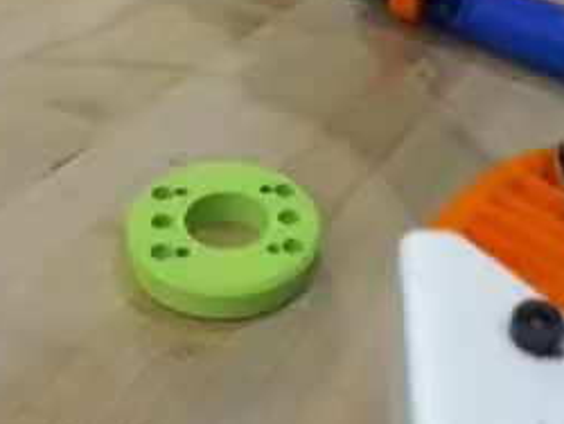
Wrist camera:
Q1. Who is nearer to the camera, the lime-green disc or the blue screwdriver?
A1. The lime-green disc

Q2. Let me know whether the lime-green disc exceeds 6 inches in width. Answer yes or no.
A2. No

